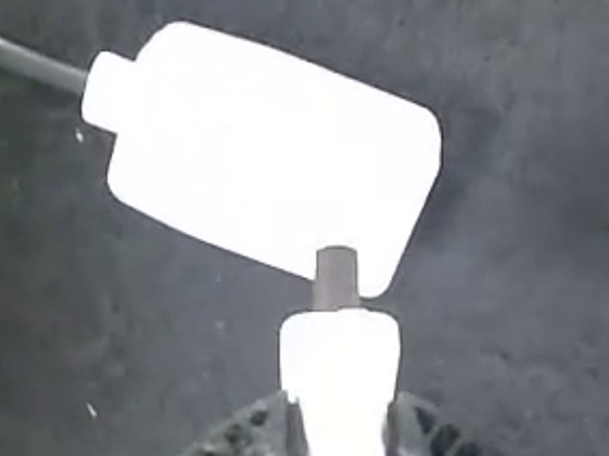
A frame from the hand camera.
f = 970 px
Query: What would you say the width of the white plug at 250,147 is? Round it. Don't use digits.
Result: Three centimetres.
